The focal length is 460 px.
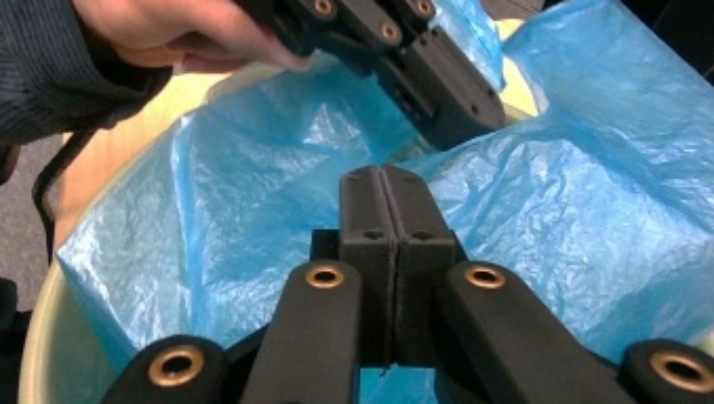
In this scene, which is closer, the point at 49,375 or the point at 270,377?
the point at 270,377

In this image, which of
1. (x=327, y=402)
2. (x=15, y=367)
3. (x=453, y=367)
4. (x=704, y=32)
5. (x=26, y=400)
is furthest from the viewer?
(x=704, y=32)

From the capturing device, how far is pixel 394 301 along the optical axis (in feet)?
0.272

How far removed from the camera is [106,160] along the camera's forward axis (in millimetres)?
440

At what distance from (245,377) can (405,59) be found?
11.6 cm

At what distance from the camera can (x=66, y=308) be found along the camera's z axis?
14.6cm

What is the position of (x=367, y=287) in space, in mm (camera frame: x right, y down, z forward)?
(2, 15, 81)

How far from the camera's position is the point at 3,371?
31.2 cm

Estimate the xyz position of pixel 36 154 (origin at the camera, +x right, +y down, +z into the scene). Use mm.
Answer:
(-889, -131, 1212)

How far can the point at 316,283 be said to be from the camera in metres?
0.074

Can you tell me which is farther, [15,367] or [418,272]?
[15,367]

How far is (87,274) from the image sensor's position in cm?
15.1

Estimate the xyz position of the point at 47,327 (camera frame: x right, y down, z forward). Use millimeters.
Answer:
(-96, 39, 137)

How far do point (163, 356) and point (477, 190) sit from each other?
0.124 meters

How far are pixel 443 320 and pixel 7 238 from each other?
129.9 cm

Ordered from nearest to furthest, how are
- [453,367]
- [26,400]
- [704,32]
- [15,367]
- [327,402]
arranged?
[327,402] < [453,367] < [26,400] < [15,367] < [704,32]

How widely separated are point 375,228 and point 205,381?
0.041m

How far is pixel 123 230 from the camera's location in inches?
6.42

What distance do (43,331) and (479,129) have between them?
155mm

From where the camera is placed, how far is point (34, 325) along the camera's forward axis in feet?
0.444

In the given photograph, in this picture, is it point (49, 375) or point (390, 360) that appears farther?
point (49, 375)

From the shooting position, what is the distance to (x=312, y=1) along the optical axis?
0.439 feet

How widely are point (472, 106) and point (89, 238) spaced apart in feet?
0.458
